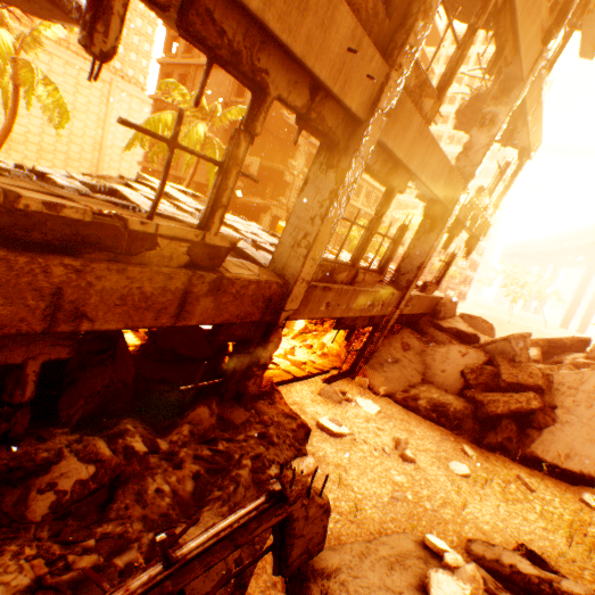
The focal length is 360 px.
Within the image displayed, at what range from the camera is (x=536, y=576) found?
160 inches

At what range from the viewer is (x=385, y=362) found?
34.2 feet

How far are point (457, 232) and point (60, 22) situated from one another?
10.2 meters

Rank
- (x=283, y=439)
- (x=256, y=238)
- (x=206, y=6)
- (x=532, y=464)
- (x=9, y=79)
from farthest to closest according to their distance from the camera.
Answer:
(x=9, y=79) > (x=532, y=464) > (x=256, y=238) > (x=283, y=439) > (x=206, y=6)

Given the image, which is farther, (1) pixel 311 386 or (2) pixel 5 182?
(1) pixel 311 386

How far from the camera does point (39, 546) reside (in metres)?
3.18

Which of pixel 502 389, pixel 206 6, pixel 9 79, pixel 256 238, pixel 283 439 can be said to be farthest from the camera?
pixel 9 79

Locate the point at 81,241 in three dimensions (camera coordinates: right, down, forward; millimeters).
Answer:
(-1746, -438, 3121)

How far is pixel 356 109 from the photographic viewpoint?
15.1ft

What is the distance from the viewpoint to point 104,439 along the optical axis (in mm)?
4088

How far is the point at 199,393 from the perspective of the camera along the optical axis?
5.97 m

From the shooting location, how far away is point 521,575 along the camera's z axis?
4148 mm

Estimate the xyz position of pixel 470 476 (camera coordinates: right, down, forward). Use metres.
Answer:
(3.51, 3.63, 6.91)

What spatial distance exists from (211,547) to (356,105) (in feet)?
15.5

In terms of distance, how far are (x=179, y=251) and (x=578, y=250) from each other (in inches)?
3093

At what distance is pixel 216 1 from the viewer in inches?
118

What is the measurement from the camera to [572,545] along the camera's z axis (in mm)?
5536

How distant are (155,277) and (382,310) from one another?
6441mm

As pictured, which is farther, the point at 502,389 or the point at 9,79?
the point at 9,79

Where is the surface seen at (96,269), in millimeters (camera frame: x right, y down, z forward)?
(-1697, -226, 3231)

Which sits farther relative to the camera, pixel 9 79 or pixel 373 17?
pixel 9 79

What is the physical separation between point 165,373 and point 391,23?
5958mm

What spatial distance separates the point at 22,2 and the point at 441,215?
9.10 meters
